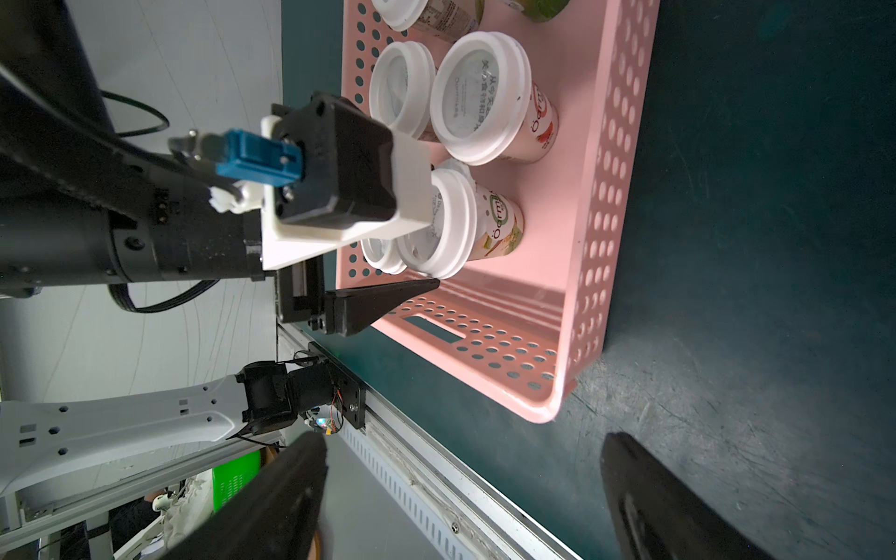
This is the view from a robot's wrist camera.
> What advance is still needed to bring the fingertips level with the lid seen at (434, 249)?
Roughly 13.1 centimetres ahead of the tips.
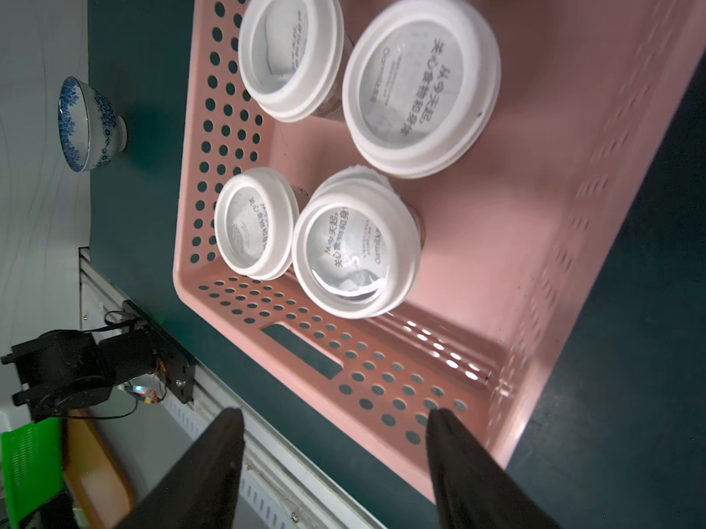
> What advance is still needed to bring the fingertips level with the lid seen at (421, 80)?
Roughly 9.1 centimetres ahead of the tips.
